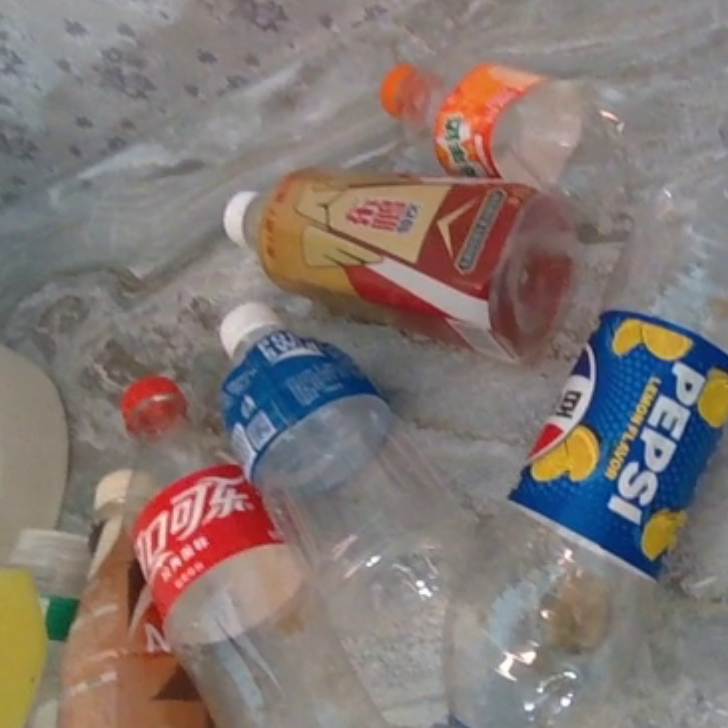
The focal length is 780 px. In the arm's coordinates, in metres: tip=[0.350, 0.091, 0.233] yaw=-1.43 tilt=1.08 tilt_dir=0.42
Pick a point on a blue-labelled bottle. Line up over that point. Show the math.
Blue-labelled bottle: at (553, 597)
Where the gripper would land: (719, 719)
Error right in the picture ~ -0.037 m
Error up in the picture ~ 0.034 m
Picture right, in the arm's axes = (cos(yaw), sin(yaw)) = (cos(-1.43), sin(-1.43)) = (0.140, -0.990)
Picture up, in the arm's axes = (-sin(yaw), cos(yaw)) = (0.990, 0.140)
Move = error right * picture right + error up * picture up = -0.037 * (0.140, -0.990) + 0.034 * (0.990, 0.140) = (0.028, 0.041) m
Target = tip + move = (0.350, 0.091) + (0.028, 0.041) = (0.378, 0.132) m
Distance to move = sqrt(0.028**2 + 0.041**2) = 0.050 m
Lined up before the move (within 0.02 m)? 0.050 >= 0.02, so no
